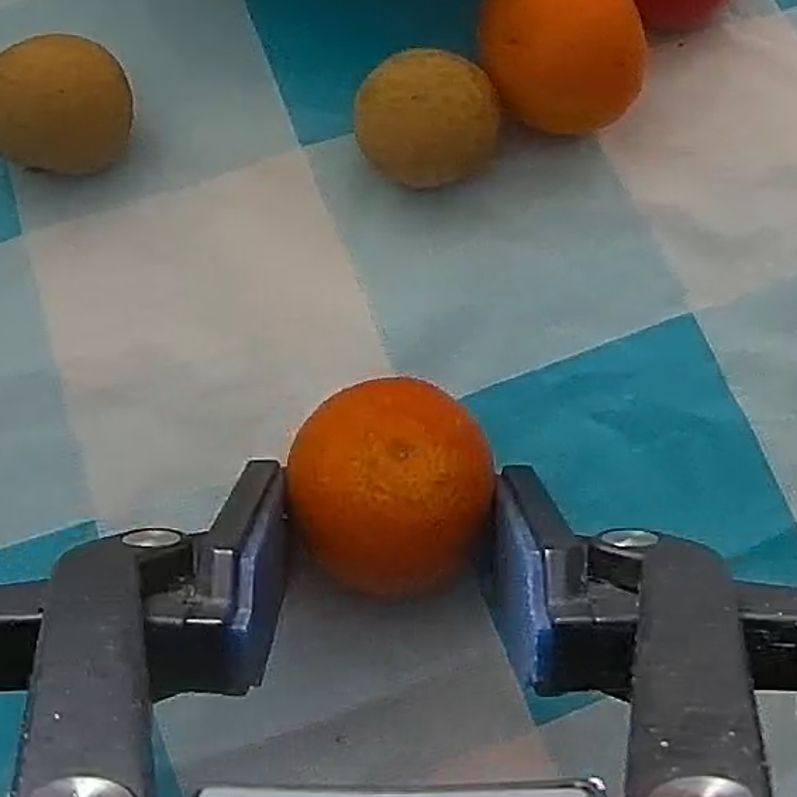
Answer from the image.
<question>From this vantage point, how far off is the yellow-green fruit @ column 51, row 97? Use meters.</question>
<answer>About 0.183 meters.</answer>
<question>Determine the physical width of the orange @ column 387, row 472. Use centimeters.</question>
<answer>Around 2.9 centimeters, I'd say.</answer>
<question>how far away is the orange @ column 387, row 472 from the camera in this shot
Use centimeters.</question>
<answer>14.0 centimeters or so.</answer>
